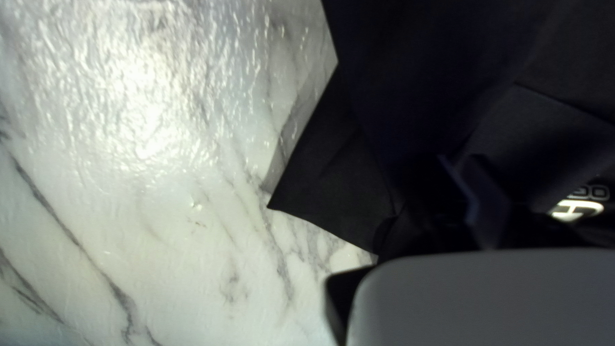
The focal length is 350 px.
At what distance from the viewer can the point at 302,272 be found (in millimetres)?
214

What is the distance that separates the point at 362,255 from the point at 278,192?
0.07 m

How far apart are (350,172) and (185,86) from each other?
0.08 metres

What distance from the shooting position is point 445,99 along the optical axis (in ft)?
0.46

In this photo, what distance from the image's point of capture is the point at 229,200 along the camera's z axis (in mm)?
178

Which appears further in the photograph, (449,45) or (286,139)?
(286,139)

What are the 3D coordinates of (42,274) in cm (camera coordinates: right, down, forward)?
(-15.4, 5.4, 20.0)

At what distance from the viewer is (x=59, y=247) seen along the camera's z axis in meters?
0.19

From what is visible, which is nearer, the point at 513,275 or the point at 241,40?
the point at 513,275

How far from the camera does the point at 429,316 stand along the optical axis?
65mm

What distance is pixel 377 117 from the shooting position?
0.14 metres

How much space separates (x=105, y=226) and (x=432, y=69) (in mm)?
176

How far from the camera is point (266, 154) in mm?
164

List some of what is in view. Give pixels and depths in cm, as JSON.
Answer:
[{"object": "shirt", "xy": [273, 203], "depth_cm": 17.9}]

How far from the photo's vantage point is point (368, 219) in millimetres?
182

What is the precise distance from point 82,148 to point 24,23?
0.172ft

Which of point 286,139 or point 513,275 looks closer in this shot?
point 513,275

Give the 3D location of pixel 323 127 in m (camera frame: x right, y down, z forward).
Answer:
(0.006, -0.024, 0.153)
